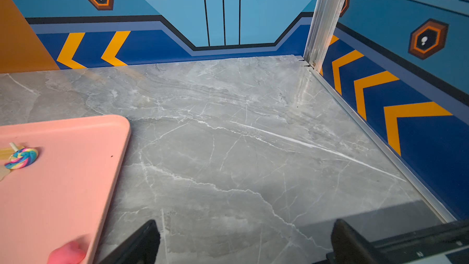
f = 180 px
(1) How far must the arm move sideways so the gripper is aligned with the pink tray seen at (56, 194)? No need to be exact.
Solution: I'd say 8 inches to the left.
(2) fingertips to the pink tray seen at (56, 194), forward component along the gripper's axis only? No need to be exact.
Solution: Approx. 3 inches.
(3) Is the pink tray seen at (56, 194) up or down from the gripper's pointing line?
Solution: Move down.
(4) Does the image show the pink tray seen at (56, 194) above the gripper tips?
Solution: Yes.
